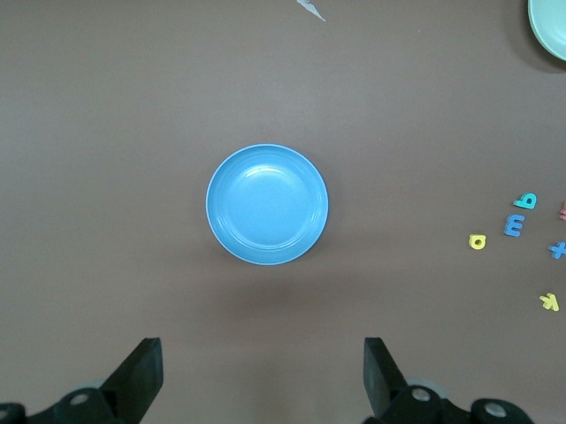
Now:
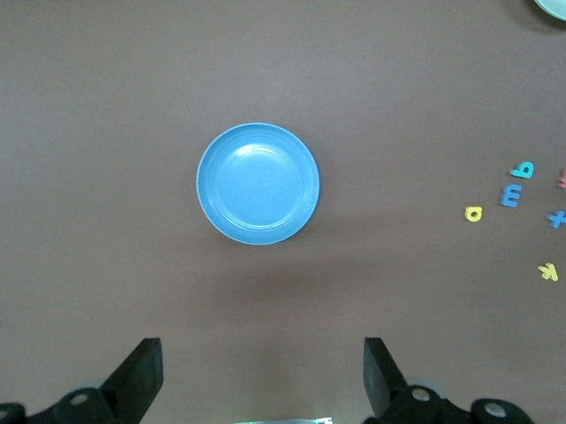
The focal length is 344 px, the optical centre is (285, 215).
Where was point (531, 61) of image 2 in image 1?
[535, 97]
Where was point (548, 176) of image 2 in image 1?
[550, 207]
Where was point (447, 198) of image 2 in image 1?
[452, 225]
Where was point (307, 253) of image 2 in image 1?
[312, 275]
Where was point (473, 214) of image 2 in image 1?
[477, 242]
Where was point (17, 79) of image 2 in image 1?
[33, 91]
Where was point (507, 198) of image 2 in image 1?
[510, 227]
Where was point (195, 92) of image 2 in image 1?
[210, 111]
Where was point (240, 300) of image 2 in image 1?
[242, 320]
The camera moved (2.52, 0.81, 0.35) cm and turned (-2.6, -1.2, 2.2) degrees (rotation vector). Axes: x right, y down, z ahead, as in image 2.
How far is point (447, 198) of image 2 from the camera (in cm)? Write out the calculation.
Match in image 1: (452, 225)
Lens distortion: small
Without the rotation = (452, 225) rotated by (2.6, 1.2, -2.2) degrees = (461, 203)
Disparity in x = 461 - 447 = 14 px
Pixels from centre = 461 - 285 = 176 px
Depth = (focal length * move right - pixels from centre * move ahead) / disparity = (344 * 2.52 - 176 * 0.35) / 14 = (866.88 - 61.6) / 14 = 805.28 / 14 = 57.5 cm
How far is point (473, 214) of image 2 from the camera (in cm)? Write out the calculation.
Match in image 1: (477, 242)
Lens distortion: small
Without the rotation = (477, 242) rotated by (2.6, 1.2, -2.2) degrees = (487, 219)
Disparity in x = 487 - 473 = 14 px
Pixels from centre = 487 - 285 = 202 px
Depth = (focal length * move right - pixels from centre * move ahead) / disparity = (344 * 2.52 - 202 * 0.35) / 14 = (866.88 - 70.7) / 14 = 796.18 / 14 = 56.9 cm
